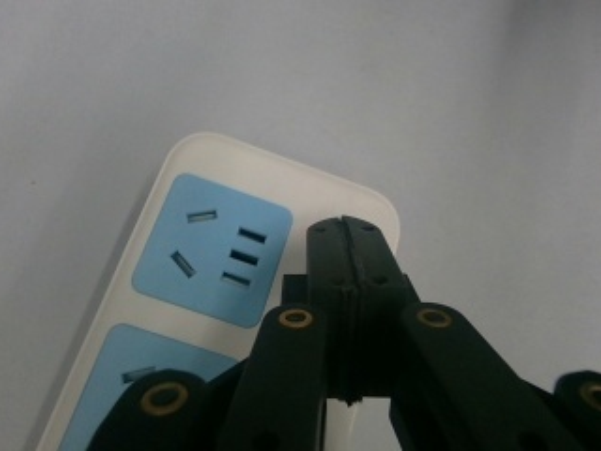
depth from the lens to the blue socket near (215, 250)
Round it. 11 centimeters
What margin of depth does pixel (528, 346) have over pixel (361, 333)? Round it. 7 centimeters
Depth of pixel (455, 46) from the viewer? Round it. 18 centimeters
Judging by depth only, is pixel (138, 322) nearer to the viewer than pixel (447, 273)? yes
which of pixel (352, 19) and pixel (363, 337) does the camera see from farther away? pixel (352, 19)
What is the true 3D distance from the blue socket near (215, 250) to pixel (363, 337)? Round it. 5 centimeters
